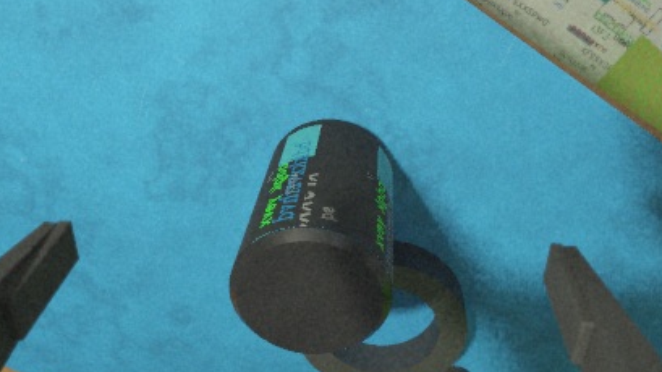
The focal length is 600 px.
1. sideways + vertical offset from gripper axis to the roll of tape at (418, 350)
3.9 cm to the right, then 25.0 cm down
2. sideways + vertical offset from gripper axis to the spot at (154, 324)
14.6 cm to the left, then 24.2 cm down
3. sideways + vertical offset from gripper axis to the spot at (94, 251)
17.6 cm to the left, then 17.8 cm down
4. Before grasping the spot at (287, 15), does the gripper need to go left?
yes
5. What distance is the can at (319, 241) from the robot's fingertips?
12.9 cm
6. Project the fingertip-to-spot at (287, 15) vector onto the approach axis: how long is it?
21.2 cm
